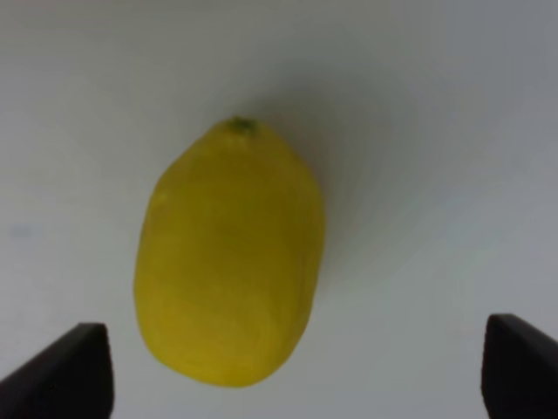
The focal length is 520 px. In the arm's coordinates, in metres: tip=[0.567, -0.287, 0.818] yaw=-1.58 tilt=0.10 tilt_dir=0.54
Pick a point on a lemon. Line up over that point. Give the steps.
Lemon: at (228, 257)
Where the gripper would land: (298, 287)
Offset right in the picture ≈ -0.019 m
Offset up in the picture ≈ 0.010 m
Picture right, in the arm's axes = (cos(yaw), sin(yaw)) = (cos(-1.58), sin(-1.58)) = (-0.009, -1.000)
Picture up, in the arm's axes = (-sin(yaw), cos(yaw)) = (1.000, -0.009)
Move = offset right × picture right + offset up × picture up = -0.019 × (-0.009, -1.000) + 0.010 × (1.000, -0.009) = (0.010, 0.019) m
Target = tip + move = (0.567, -0.287) + (0.010, 0.019) = (0.577, -0.268) m
Distance to move = √(0.010² + 0.019²) = 0.021 m
Lined up already (within 0.02 m)? 0.021 ≥ 0.02, so no
